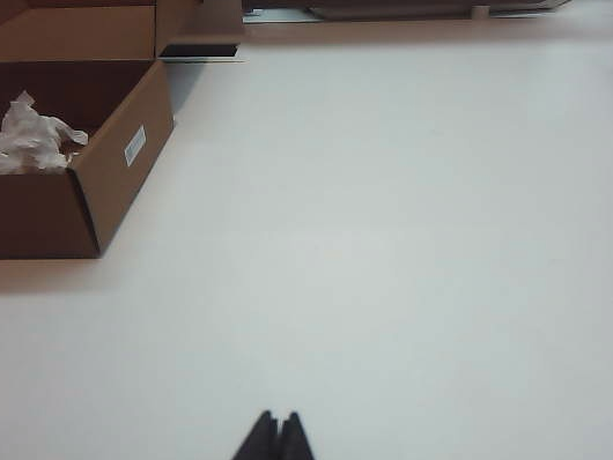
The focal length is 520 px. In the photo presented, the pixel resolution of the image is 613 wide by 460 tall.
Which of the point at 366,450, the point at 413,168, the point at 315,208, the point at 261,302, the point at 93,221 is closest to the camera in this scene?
the point at 366,450

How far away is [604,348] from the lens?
0.841 feet

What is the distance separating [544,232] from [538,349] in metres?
0.10

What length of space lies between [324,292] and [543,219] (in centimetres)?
16.0

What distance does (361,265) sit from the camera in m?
0.32

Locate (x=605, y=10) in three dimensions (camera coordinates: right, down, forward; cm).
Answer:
(41.9, -30.8, 72.2)

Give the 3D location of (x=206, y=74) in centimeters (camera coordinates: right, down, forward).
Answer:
(-10.8, -16.9, 57.9)

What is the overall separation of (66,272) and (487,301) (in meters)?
0.25

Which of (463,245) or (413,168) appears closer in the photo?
(463,245)

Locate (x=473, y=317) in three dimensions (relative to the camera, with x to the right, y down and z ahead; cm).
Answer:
(8.9, 4.7, 27.7)

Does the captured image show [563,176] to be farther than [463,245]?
Yes

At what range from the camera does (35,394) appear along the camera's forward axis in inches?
9.96

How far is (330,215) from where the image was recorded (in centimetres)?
35.8

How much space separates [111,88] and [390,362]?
0.34m

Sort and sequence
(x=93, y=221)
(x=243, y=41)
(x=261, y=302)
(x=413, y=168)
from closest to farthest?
(x=261, y=302), (x=93, y=221), (x=413, y=168), (x=243, y=41)

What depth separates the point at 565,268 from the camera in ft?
1.00

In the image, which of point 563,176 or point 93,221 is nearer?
point 93,221

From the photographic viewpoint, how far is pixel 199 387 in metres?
0.25

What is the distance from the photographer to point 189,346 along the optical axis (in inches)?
10.70

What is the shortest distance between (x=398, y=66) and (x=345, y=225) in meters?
0.30

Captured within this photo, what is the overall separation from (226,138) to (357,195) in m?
0.14

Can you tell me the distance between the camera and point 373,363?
256 mm

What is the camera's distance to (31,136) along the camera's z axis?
1.299ft
